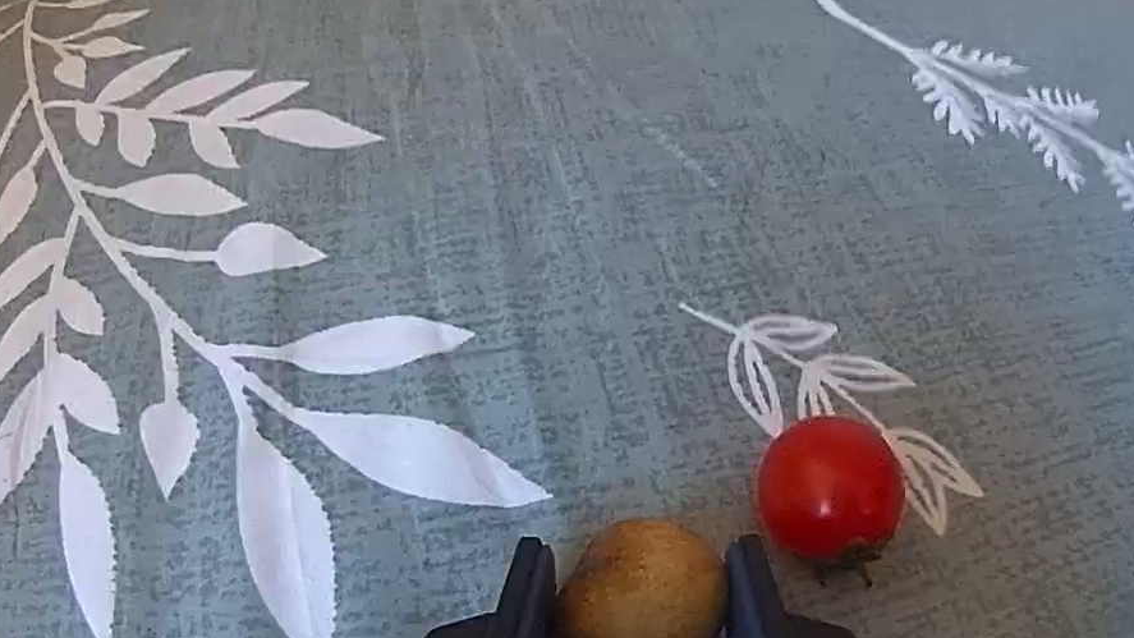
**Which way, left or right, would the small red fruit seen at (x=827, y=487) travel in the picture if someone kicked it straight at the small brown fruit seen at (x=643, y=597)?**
left

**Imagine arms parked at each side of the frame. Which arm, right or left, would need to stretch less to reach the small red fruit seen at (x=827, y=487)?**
right

